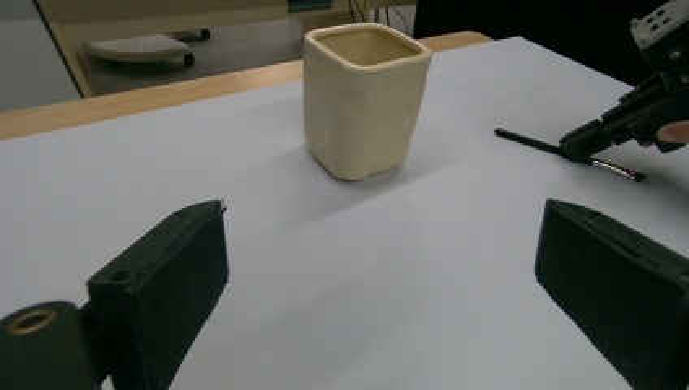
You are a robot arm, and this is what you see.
Is pixel 410,192 set back farther from the camera than pixel 67,267? -> Yes.
Tell me the distance between pixel 636,316 and pixel 190,125. Measure in cm. Reply in plain English. -> About 37.3 centimetres.
Of pixel 615,95 and pixel 636,316, which one is farther from the camera? Reply in plain English. -> Pixel 615,95 is more distant.
Pick the farther one: pixel 660,184 or pixel 124,190. Reply in plain English. -> Pixel 660,184 is deeper.
Range to pixel 190,125 (cm)? Reply in plain English. -> Approximately 35.9 centimetres.
If you measured straight from pixel 615,95 to pixel 660,184 with a ruler, what would you get (cm)? Reply in plain English. -> Somewhere around 20.2 centimetres.
distance pixel 67,267 and pixel 124,190
Measure in cm. Reply in plain English. -> Close to 7.5 centimetres.
